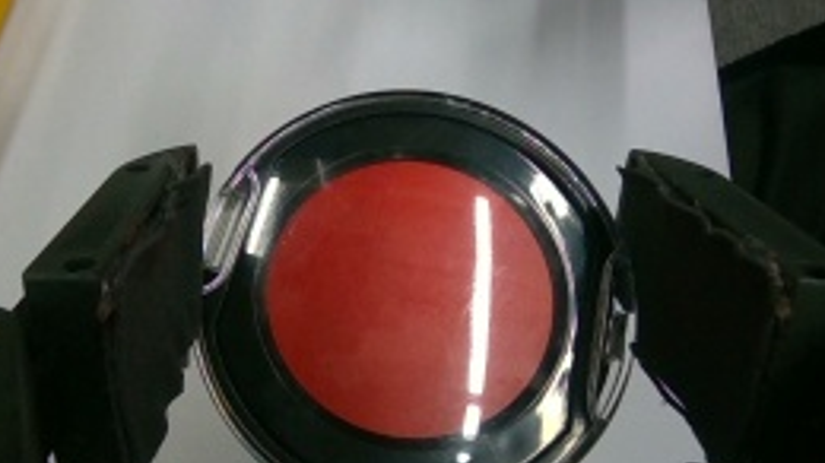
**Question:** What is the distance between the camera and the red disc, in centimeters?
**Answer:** 8.5 centimeters

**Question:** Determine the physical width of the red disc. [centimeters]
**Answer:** 3.6 centimeters

